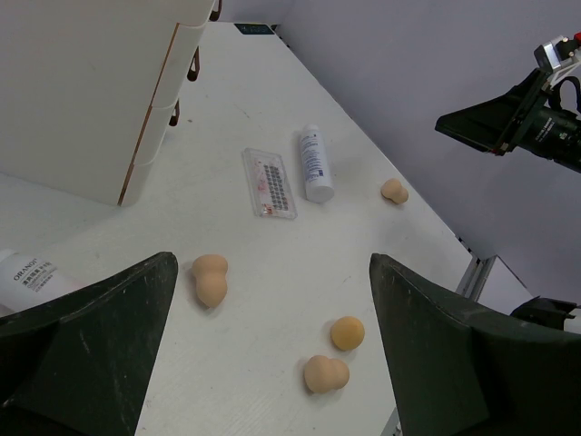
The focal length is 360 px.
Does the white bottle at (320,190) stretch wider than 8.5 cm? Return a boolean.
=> False
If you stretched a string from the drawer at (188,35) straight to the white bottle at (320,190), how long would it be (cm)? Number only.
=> 33.3
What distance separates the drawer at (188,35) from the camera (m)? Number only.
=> 0.252
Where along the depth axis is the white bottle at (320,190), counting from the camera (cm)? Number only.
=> 54.9
